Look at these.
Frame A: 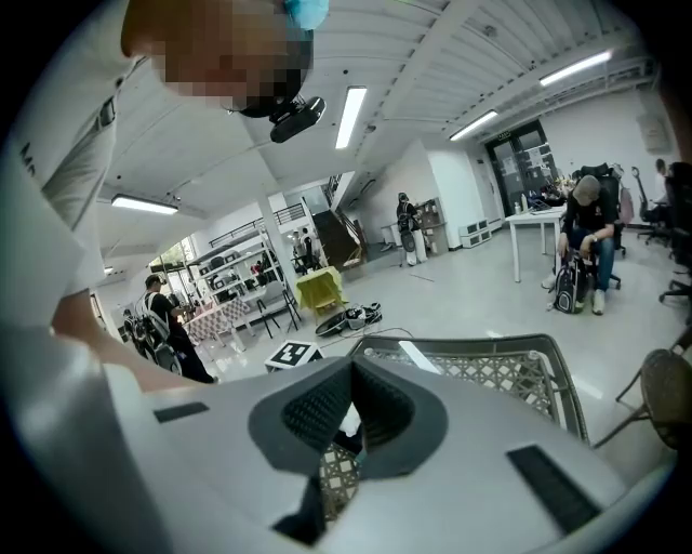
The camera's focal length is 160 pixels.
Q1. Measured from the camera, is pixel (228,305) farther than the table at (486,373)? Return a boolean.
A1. True

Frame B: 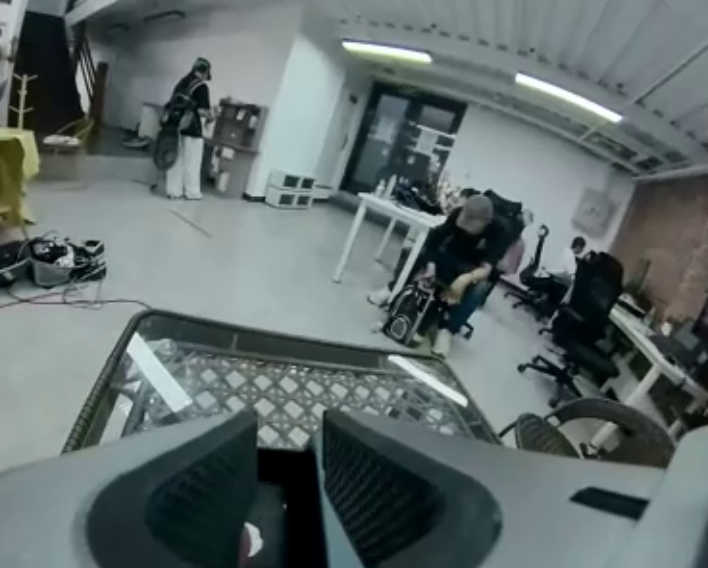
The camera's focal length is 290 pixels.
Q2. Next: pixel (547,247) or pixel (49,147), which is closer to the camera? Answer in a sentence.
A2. Pixel (49,147) is closer to the camera.

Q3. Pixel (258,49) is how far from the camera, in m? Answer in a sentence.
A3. That's 3.12 metres.

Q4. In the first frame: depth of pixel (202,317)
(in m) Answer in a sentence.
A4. I'd say 2.01 metres.

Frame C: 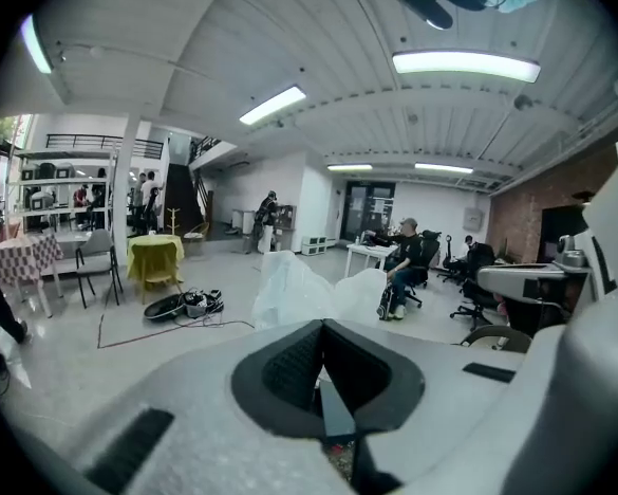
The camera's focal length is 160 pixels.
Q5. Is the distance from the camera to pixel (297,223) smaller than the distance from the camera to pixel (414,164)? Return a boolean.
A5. False

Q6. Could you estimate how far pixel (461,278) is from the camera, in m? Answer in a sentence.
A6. The camera is 3.09 metres from pixel (461,278).

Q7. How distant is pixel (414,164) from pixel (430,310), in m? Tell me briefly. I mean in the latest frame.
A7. Close to 3.07 metres.

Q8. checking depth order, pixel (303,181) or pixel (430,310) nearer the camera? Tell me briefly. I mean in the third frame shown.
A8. Looks like pixel (430,310).

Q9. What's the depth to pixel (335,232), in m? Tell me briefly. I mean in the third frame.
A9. 5.82 metres, roughly.

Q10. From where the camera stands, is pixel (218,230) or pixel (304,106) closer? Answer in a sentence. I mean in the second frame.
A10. Pixel (218,230) is closest.

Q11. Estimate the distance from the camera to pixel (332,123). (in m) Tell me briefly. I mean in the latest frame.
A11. Around 2.46 metres.

